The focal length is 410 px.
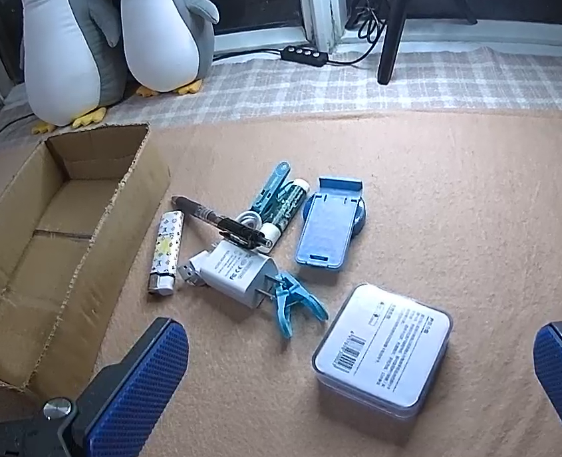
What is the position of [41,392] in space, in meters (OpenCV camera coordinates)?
(-0.166, 0.110, 0.228)

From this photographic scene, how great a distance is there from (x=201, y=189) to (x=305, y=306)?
6.63 inches

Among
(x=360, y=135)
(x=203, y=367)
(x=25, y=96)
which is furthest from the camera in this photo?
(x=25, y=96)

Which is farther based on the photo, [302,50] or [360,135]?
[302,50]

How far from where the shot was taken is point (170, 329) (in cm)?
10.9

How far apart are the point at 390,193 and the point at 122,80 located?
1.419 ft

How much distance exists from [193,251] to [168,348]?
242 millimetres

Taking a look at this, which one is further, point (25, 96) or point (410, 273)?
point (25, 96)

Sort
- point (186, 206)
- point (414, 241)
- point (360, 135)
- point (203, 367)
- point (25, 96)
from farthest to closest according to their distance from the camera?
point (25, 96) > point (360, 135) > point (186, 206) > point (414, 241) > point (203, 367)

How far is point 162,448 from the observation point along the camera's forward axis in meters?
0.241

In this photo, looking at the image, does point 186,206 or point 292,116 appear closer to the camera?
point 186,206

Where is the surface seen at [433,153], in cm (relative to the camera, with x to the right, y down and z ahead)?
(14.1, -6.9, 35.9)

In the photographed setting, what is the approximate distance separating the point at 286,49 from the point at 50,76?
0.348m

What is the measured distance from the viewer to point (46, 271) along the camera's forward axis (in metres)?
0.363

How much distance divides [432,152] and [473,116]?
0.075 meters

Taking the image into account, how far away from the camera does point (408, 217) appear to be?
1.046 ft

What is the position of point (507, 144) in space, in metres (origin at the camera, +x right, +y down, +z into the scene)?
(0.217, -0.081, 0.347)

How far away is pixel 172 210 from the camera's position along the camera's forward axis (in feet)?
1.256

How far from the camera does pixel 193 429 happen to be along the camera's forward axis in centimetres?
24.7

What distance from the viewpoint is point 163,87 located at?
20.54 inches

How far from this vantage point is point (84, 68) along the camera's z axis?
50.1cm

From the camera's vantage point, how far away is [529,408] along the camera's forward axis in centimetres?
20.2

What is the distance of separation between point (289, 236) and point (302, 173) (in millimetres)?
72
